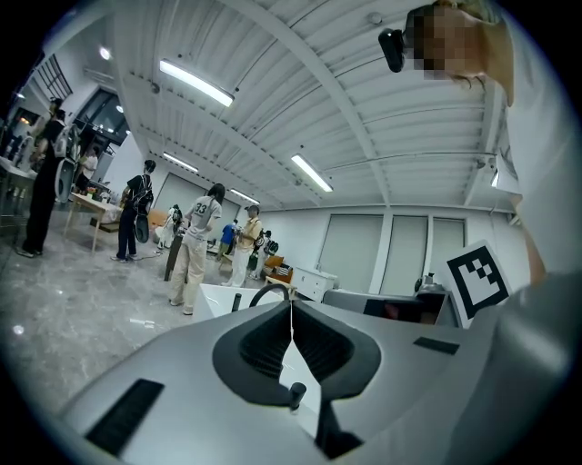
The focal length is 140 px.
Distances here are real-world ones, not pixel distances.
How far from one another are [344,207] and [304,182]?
142.3 cm

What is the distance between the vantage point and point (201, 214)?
1.341 meters

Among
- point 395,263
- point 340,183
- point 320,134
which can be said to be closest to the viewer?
point 320,134

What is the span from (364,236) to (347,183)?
56.25 inches

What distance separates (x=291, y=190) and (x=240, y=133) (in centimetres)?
232.7

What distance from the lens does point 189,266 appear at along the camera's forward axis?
1327 mm

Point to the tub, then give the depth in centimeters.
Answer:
[214,295], 85.7 centimeters

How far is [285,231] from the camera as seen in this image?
5.241 m

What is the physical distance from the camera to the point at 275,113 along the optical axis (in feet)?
5.629

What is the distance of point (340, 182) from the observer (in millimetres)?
3041

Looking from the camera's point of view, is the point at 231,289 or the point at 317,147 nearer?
the point at 231,289

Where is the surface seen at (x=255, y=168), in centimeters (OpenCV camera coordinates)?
(-94.2, -182.7, 353.2)

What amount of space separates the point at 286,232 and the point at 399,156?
415.6 centimetres

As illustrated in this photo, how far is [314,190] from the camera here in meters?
3.810

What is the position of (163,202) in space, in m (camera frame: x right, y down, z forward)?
(-4.802, -1.186, 4.041)

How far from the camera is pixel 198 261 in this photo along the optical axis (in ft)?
4.407

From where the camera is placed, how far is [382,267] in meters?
2.696

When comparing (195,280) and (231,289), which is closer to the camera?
(231,289)
